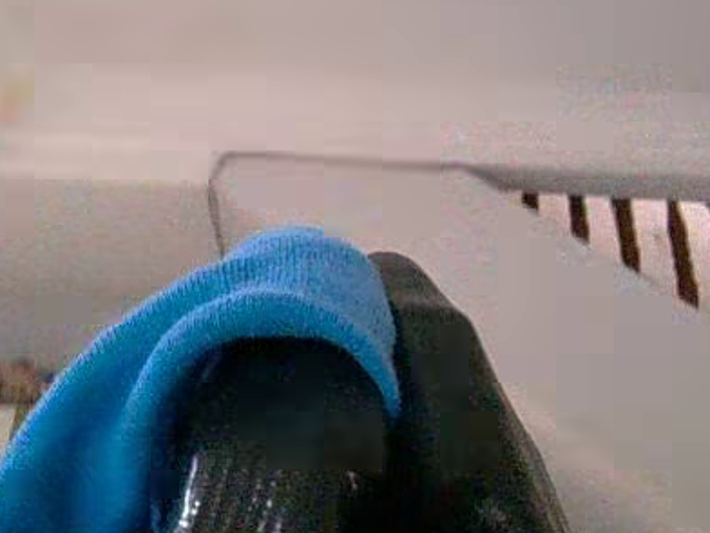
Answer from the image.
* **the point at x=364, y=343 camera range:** 6.3 centimetres
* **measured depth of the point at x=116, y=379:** 6.4 centimetres
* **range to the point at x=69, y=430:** 6.2 centimetres
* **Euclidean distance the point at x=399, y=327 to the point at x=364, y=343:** 1.4 centimetres
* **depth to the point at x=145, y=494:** 6.2 centimetres
